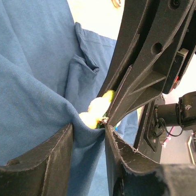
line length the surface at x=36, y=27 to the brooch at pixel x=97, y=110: 151mm
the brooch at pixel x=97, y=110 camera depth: 149mm
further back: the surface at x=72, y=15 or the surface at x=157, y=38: the surface at x=72, y=15
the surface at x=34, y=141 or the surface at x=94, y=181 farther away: the surface at x=94, y=181
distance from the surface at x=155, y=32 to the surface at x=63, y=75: 148mm
